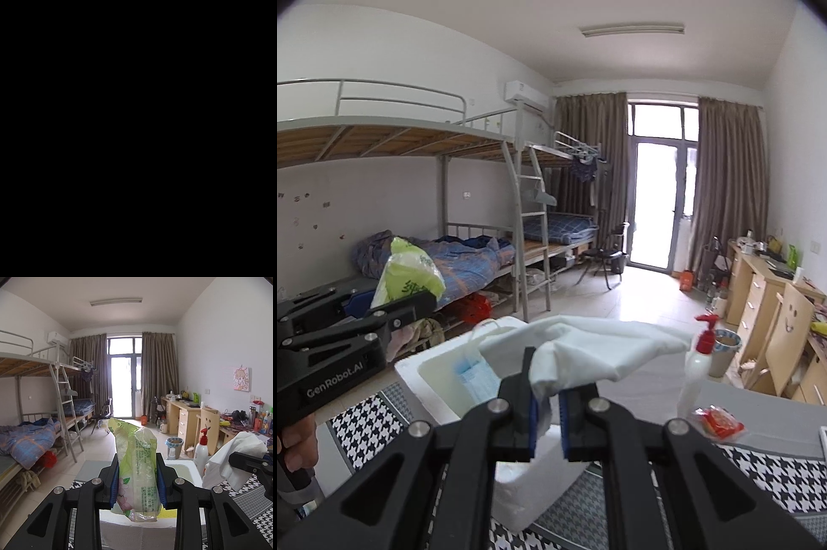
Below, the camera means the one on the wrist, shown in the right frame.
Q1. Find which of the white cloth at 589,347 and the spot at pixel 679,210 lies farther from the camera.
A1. I think the spot at pixel 679,210.

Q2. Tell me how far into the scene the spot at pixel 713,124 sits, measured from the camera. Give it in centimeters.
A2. Roughly 261.3 cm.

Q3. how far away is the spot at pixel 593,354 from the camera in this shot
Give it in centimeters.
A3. About 9.8 cm.

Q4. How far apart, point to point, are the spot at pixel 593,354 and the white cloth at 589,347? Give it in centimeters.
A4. Roughly 0.6 cm in a straight line.

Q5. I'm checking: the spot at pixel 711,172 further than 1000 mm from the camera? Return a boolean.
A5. true

